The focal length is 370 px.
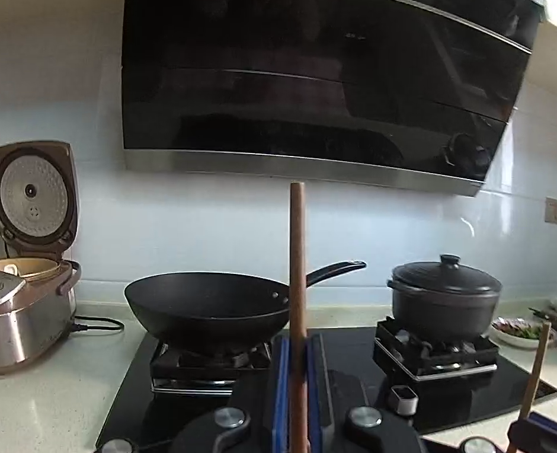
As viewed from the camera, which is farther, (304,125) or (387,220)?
(387,220)

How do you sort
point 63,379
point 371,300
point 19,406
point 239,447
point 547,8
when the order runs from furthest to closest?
point 371,300 → point 547,8 → point 63,379 → point 19,406 → point 239,447

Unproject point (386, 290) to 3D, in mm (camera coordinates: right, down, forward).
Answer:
(306, 180, 996)

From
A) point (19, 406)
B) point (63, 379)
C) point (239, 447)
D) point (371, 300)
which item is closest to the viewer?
point (239, 447)

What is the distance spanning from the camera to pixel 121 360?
25.04 inches

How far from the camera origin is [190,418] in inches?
18.40

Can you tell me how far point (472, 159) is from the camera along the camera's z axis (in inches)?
33.30

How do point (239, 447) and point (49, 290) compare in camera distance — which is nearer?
point (239, 447)

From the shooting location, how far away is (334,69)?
695 mm

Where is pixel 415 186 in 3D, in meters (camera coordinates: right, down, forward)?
(0.347, -0.106, 0.885)

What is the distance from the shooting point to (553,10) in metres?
0.60

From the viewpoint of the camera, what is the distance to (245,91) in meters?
0.70

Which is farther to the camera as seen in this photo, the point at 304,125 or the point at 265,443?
the point at 304,125

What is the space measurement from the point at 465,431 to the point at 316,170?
0.62 m

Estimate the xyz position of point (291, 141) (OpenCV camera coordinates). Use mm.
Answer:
(28, -185, 783)

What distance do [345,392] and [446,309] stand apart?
598 millimetres

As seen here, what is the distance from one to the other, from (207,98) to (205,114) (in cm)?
3.4

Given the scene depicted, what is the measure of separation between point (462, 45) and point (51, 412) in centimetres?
104.1

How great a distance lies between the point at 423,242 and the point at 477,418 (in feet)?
1.98

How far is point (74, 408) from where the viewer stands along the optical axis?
0.45 metres

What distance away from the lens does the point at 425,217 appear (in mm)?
995

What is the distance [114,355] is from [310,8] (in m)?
0.78

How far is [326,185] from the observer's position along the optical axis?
36.94 inches
